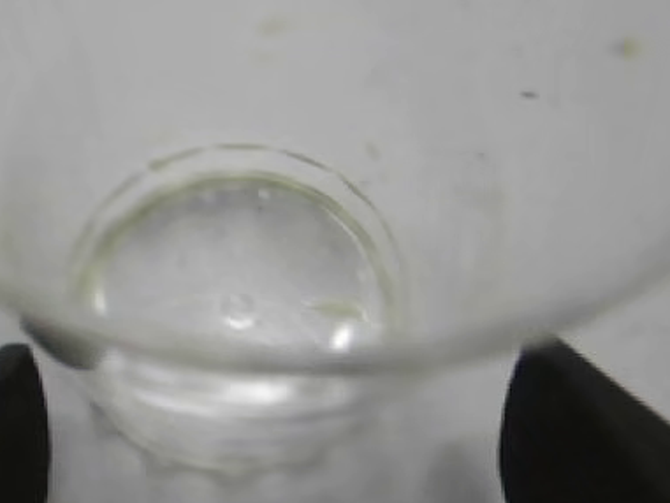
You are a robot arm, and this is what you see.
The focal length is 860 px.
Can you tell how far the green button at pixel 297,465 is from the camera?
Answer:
I can't tell, because I don't see any green button.
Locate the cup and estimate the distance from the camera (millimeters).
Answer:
252,266, 149mm
